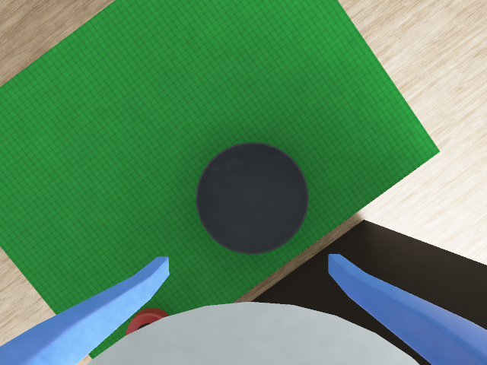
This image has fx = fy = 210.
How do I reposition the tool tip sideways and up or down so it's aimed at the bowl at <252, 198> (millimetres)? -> right by 11, then up by 4
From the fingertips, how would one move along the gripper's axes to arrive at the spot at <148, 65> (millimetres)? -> left by 193, then up by 266, then forward by 298
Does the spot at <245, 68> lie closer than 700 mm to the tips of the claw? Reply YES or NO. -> YES
